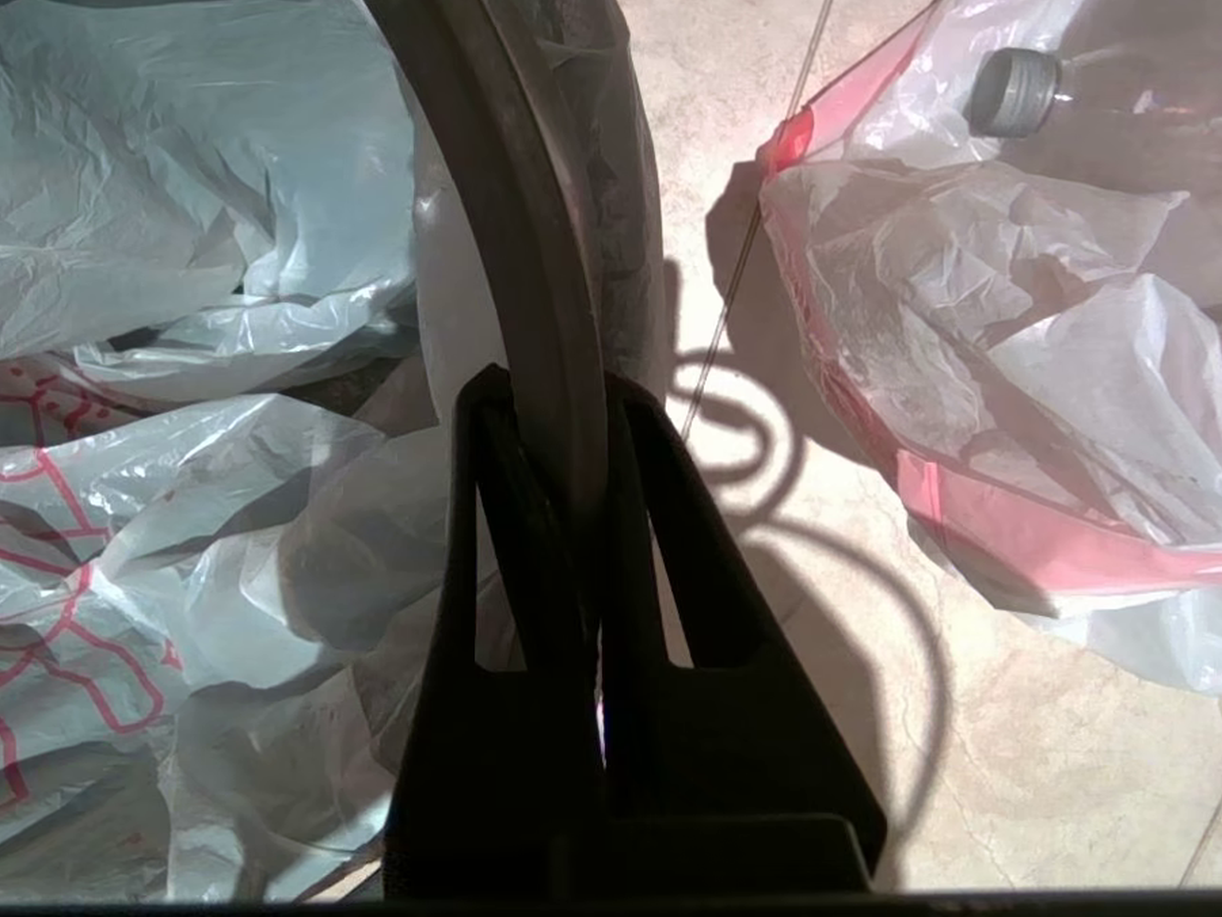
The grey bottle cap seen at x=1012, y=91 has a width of 1.0in.
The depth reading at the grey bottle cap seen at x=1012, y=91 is 11.3in.
